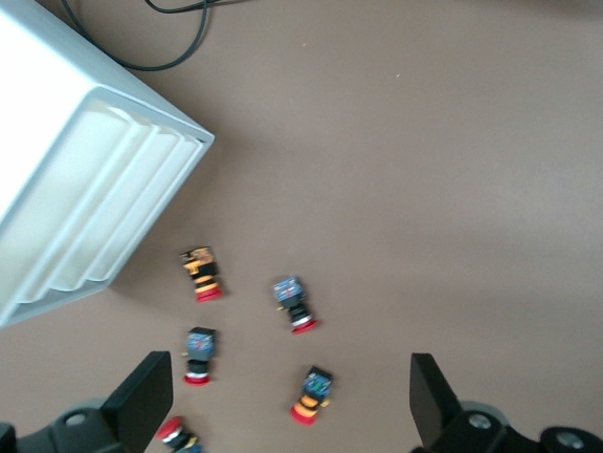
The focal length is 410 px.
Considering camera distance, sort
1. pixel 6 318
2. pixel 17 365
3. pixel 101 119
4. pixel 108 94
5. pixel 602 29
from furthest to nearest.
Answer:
1. pixel 17 365
2. pixel 602 29
3. pixel 6 318
4. pixel 101 119
5. pixel 108 94

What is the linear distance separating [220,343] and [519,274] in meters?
0.445

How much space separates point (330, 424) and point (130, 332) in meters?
0.332

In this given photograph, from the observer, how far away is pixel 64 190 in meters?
0.376

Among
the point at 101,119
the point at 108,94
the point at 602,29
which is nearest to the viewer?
the point at 108,94

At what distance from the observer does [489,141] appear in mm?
550

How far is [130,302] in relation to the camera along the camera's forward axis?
62.4 cm

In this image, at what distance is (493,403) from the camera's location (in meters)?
0.575

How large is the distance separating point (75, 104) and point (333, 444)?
21.84 inches

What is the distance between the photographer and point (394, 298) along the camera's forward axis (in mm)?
580

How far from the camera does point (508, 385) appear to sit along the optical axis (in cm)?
57.1

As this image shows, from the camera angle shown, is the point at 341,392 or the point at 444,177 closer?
the point at 444,177

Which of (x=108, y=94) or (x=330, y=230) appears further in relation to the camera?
(x=330, y=230)

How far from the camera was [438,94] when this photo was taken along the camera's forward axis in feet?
1.816

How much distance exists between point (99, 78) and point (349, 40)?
351 millimetres

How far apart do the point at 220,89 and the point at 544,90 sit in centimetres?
45.3

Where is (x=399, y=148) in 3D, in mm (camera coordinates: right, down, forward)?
(138, -110, 564)

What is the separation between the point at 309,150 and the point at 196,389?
1.303 feet

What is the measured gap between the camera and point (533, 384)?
0.567 m

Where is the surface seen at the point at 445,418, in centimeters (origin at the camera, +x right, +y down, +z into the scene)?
(4.0, 5.4, 11.2)

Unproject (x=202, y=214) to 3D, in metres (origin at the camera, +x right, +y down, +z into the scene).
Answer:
(-0.145, -0.018, 0.602)

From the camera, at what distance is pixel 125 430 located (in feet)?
0.384
